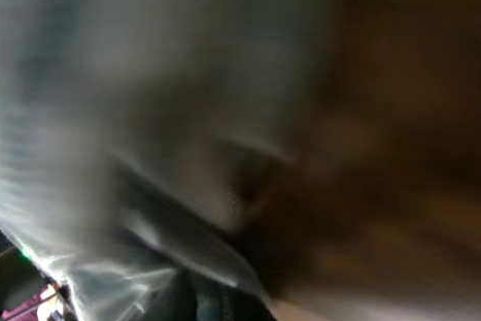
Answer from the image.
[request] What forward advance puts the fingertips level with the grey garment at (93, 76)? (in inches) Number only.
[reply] 0.4
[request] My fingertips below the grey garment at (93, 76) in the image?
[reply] yes
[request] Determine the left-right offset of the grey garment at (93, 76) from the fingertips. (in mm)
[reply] left 28
